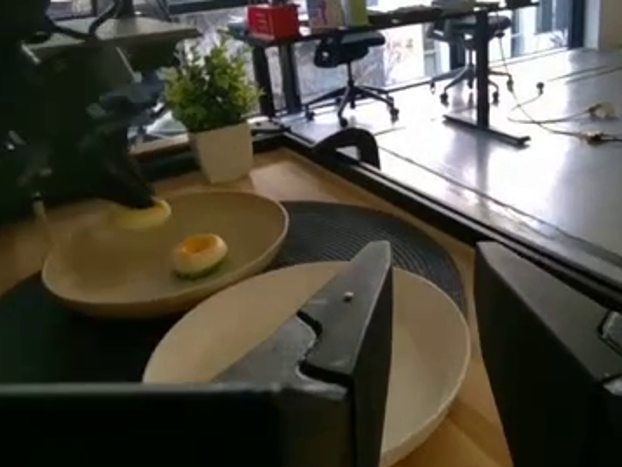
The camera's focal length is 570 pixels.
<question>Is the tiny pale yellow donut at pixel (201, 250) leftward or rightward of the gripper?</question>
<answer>The tiny pale yellow donut at pixel (201, 250)? left.</answer>
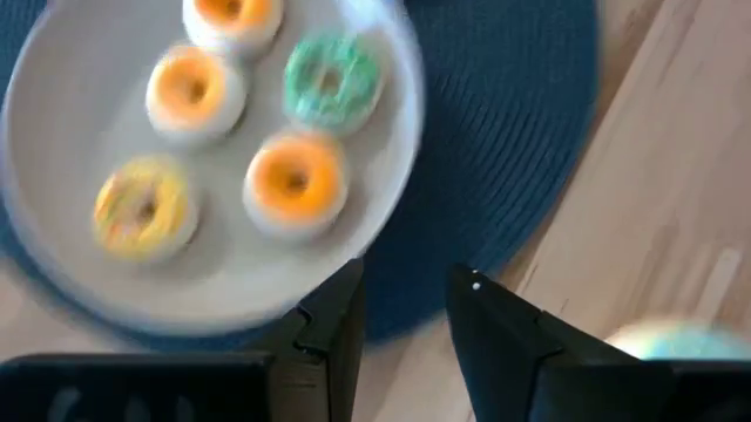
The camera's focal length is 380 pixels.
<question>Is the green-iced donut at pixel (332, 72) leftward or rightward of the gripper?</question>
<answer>The green-iced donut at pixel (332, 72)? left.</answer>
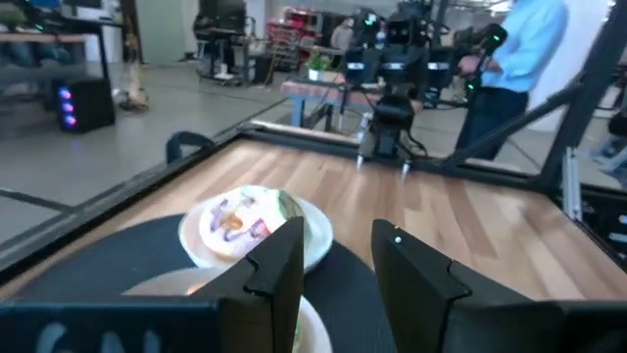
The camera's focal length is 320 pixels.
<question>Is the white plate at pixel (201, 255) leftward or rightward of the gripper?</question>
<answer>The white plate at pixel (201, 255)? left.</answer>
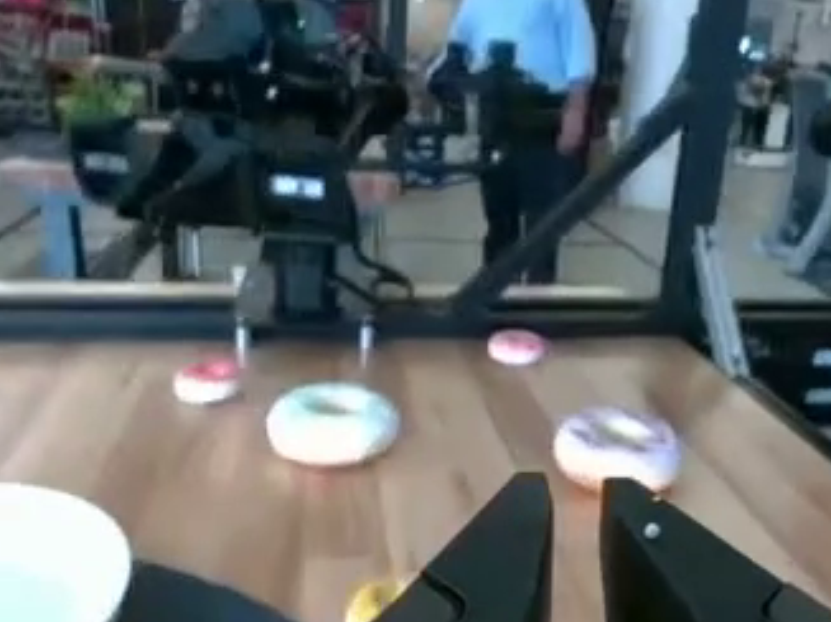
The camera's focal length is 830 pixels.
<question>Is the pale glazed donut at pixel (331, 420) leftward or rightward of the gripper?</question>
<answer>The pale glazed donut at pixel (331, 420)? left.</answer>
